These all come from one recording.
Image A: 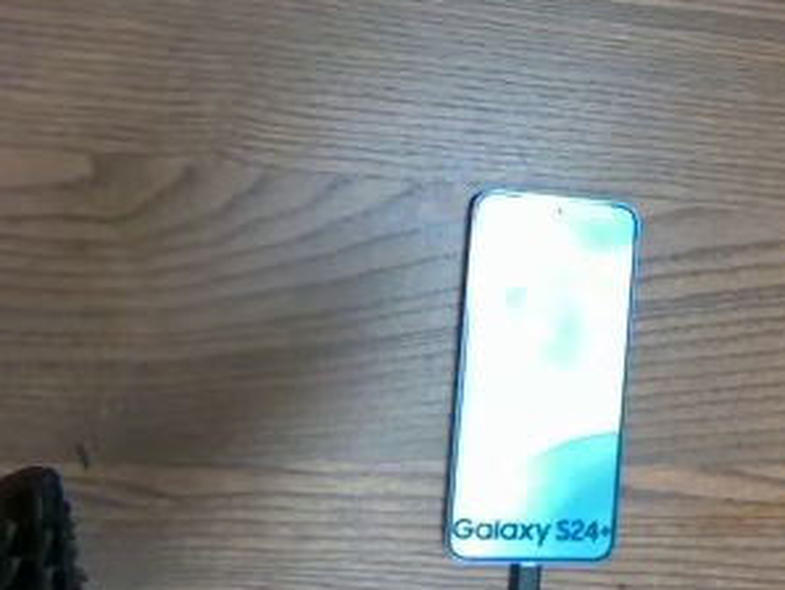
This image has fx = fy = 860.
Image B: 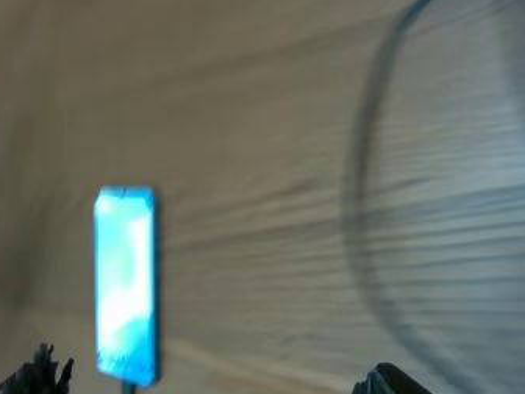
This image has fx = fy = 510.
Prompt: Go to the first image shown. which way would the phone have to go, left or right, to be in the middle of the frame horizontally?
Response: left

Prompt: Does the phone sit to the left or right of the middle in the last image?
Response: left

